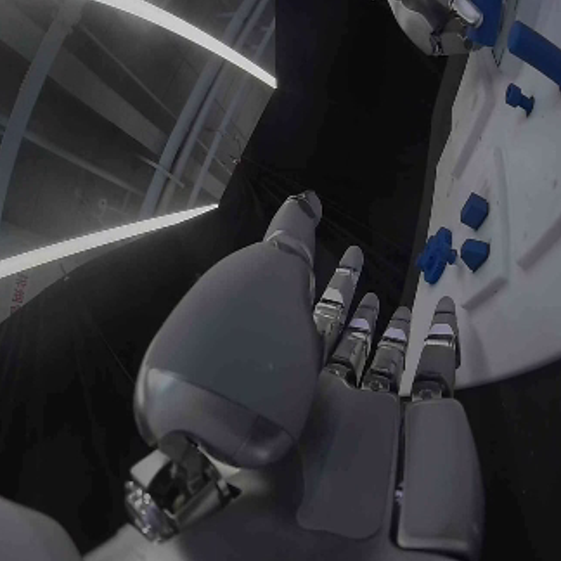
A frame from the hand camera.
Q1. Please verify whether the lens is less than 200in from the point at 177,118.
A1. yes

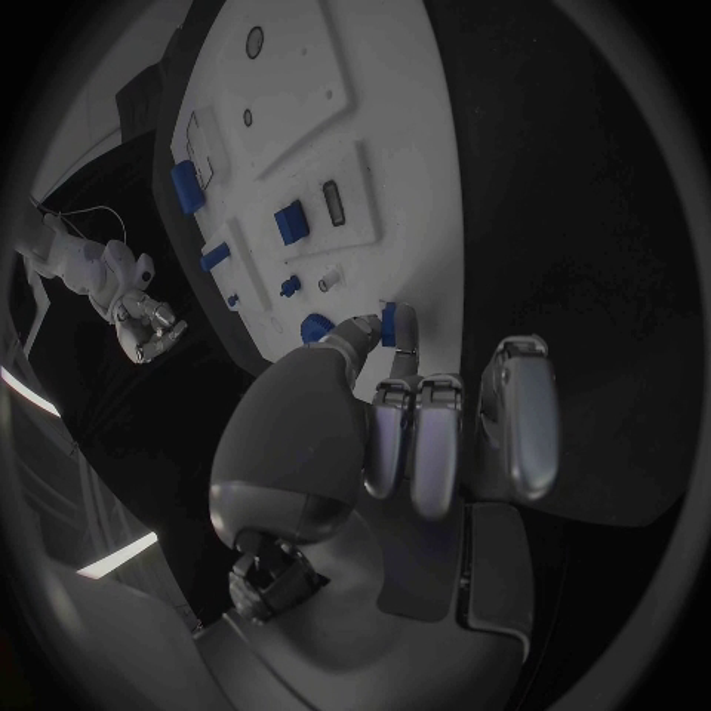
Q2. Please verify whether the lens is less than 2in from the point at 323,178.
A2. no

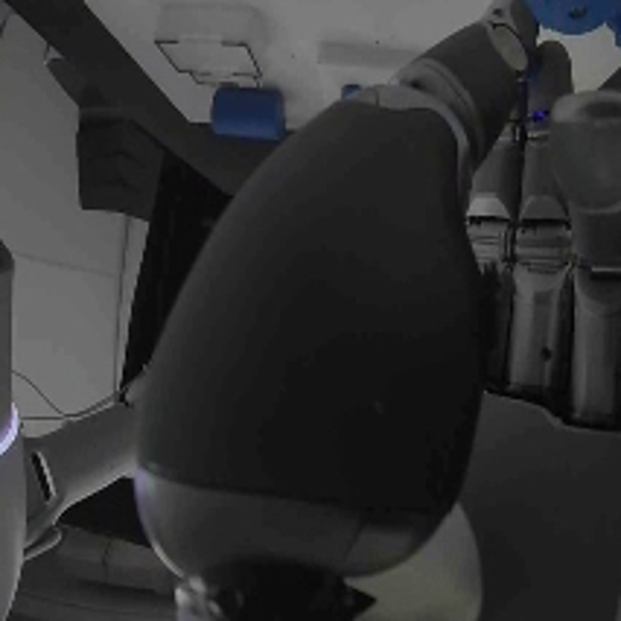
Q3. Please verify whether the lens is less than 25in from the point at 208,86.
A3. yes

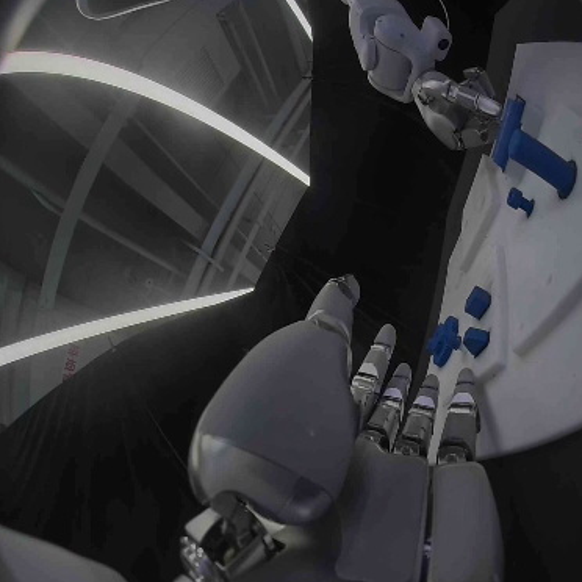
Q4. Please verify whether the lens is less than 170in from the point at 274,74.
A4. yes

